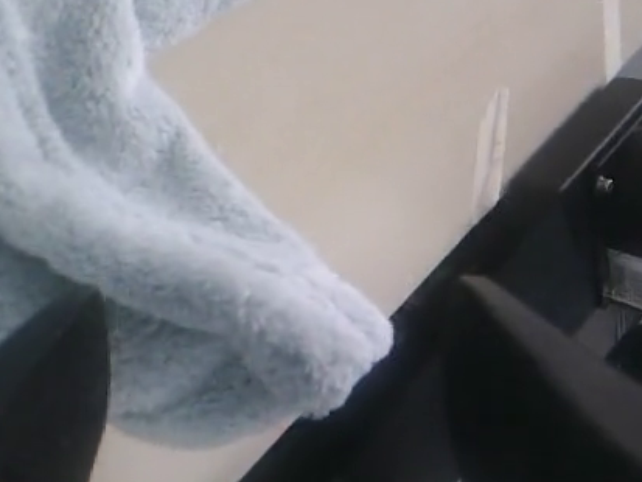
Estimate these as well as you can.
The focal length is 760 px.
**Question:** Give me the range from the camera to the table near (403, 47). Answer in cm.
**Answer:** Approximately 29.1 centimetres.

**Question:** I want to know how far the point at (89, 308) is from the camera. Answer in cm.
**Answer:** Approximately 10.5 centimetres.

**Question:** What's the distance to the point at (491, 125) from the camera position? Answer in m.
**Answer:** Approximately 0.355 metres.

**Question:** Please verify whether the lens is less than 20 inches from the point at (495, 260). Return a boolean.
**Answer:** True

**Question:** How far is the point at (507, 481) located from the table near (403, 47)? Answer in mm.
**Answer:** Approximately 216 millimetres.

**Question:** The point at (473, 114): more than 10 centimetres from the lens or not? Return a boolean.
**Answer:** True

